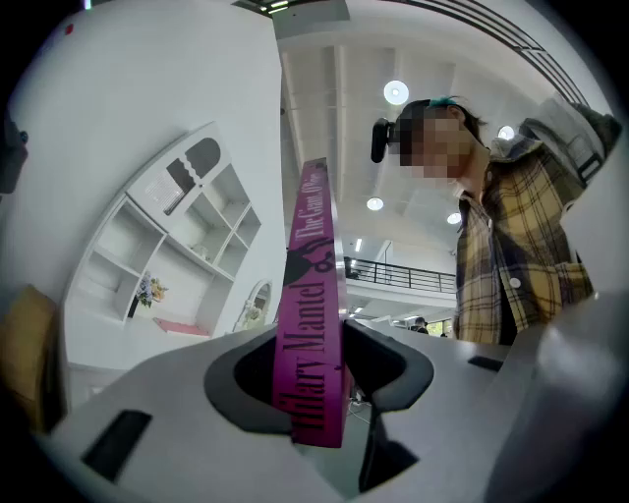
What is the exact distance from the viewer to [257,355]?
0.069 meters

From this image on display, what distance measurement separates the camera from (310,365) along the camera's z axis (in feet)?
0.227

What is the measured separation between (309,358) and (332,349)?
0.014m

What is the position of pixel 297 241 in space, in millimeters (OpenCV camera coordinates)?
(-14, -7, 113)

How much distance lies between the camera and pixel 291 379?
66 mm

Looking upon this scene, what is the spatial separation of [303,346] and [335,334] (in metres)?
0.020

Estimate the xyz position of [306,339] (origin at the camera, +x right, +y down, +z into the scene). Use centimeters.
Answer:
(-0.6, 5.2, 7.9)

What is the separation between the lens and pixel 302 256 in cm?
10.6

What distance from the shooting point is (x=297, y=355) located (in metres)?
0.074

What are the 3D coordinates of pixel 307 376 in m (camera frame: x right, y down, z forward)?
(-0.004, 0.068, 0.065)

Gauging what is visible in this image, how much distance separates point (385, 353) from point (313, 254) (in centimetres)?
7.6

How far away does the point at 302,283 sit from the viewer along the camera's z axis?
9.8 cm

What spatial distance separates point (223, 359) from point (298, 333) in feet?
0.142

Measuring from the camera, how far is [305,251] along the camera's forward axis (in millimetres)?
108

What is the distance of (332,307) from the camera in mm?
88

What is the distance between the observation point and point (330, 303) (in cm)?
9.0
